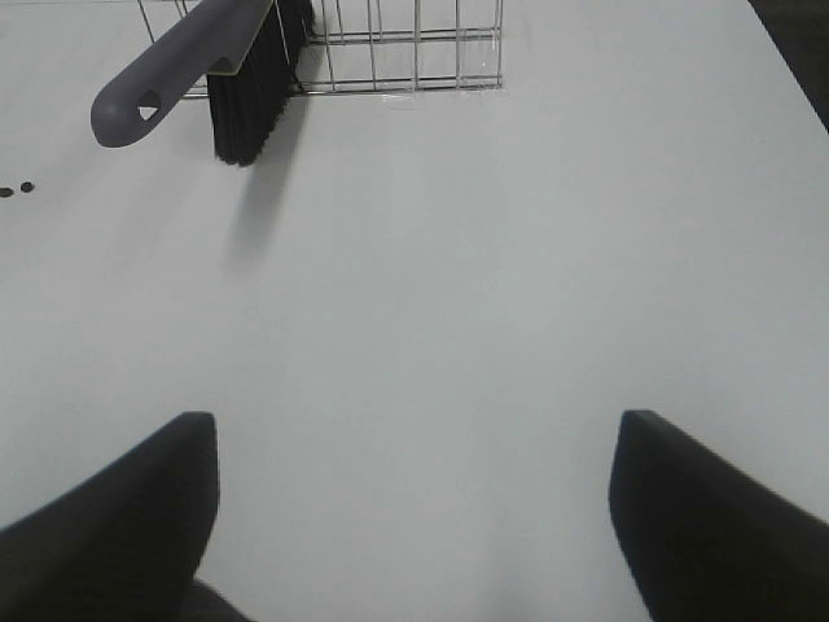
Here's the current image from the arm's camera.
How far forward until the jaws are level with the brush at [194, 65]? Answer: 32.8 cm
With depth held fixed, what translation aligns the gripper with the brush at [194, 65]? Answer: Left: 12.9 cm, then up: 5.7 cm
